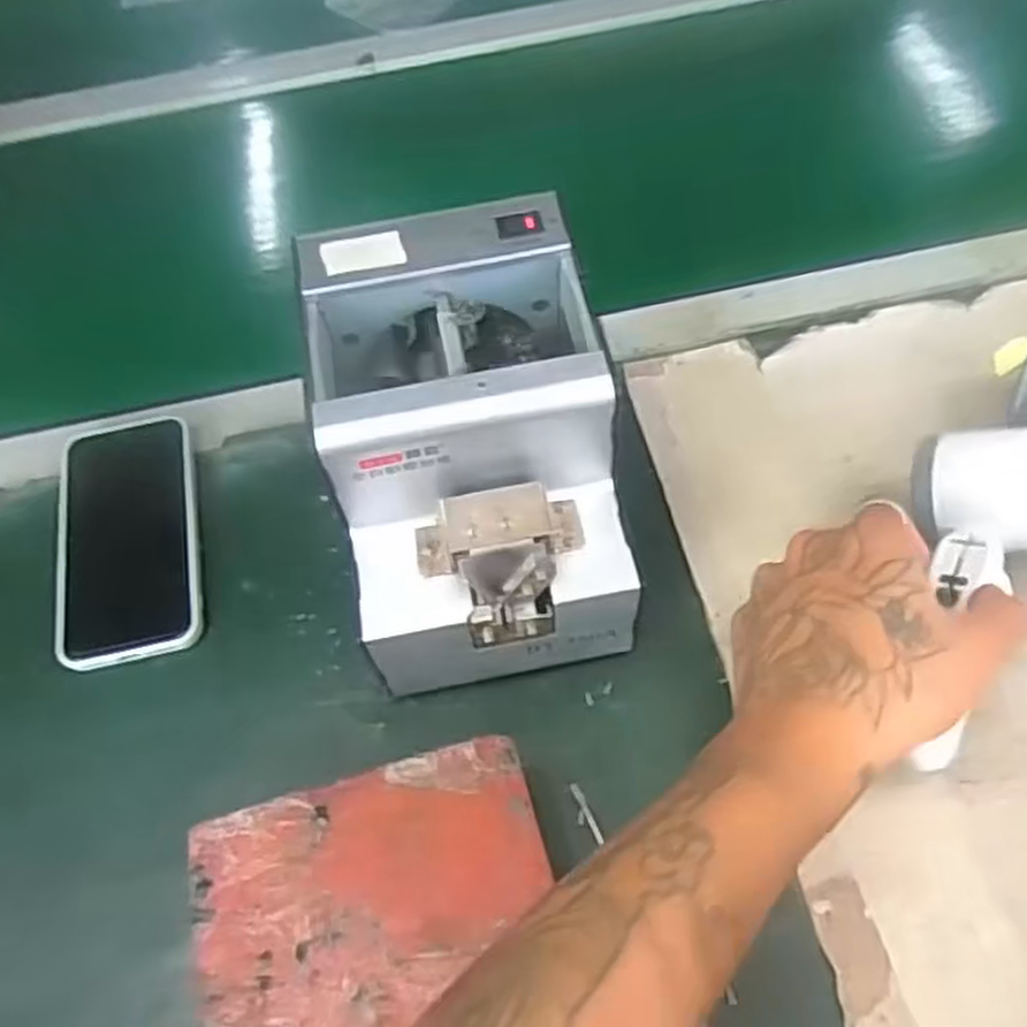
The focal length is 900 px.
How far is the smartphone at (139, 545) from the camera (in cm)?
49.9
